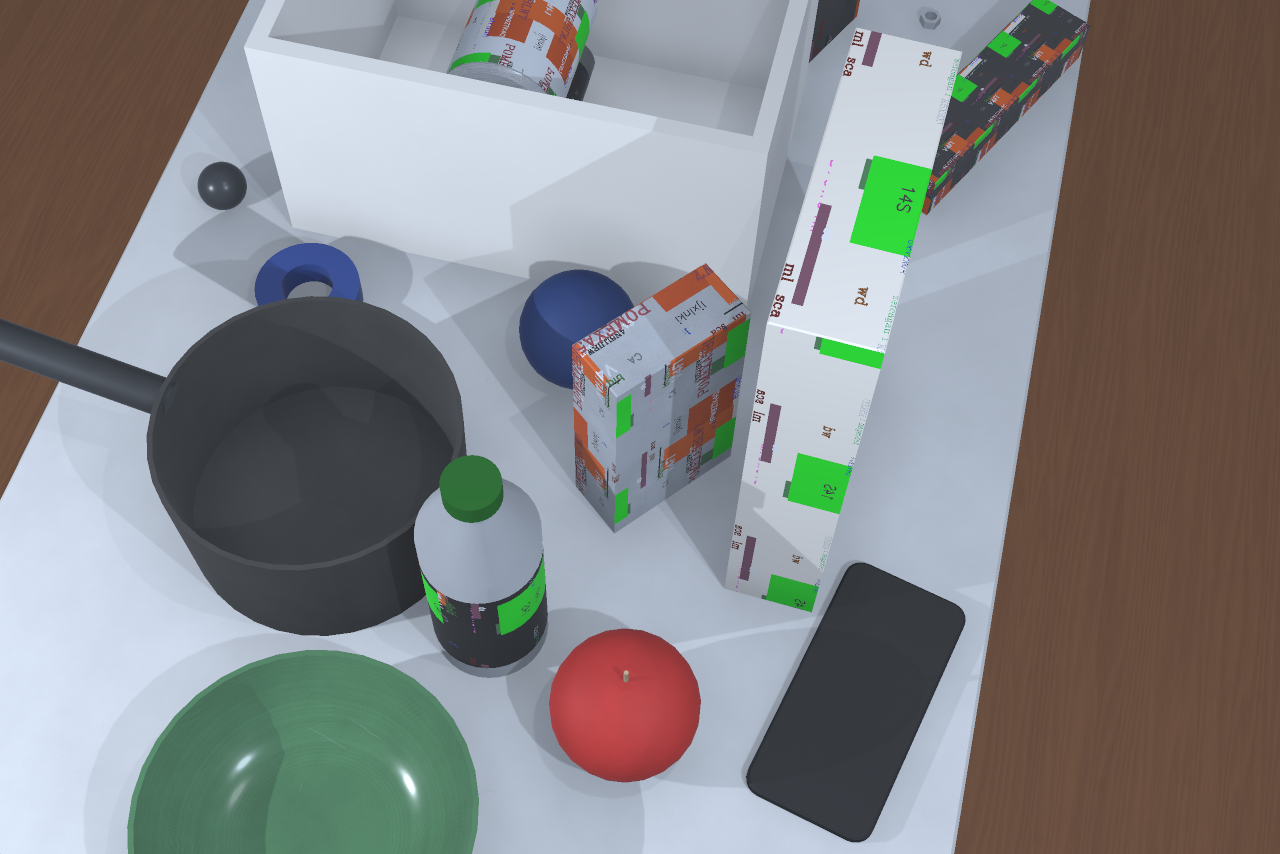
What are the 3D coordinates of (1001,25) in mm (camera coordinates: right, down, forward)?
(256, -285, 1178)

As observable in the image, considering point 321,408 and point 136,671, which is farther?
point 321,408

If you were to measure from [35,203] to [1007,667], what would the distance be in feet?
4.120

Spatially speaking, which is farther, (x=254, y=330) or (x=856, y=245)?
(x=254, y=330)

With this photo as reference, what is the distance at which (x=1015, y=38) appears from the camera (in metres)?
1.127

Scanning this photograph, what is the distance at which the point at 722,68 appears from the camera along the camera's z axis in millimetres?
1132

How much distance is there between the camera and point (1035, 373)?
6.272 ft

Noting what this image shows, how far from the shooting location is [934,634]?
94.0 centimetres

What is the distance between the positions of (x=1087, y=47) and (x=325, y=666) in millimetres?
1597

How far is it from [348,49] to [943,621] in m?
0.524

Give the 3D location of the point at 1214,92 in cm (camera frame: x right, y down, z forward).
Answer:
(73.5, -42.8, 212.5)

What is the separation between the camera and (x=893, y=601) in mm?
949

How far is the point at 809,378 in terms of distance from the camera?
0.742 metres

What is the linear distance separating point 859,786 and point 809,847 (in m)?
0.042

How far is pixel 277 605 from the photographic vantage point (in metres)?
0.904

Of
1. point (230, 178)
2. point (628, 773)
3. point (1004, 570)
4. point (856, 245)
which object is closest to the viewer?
point (856, 245)

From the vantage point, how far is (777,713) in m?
0.916
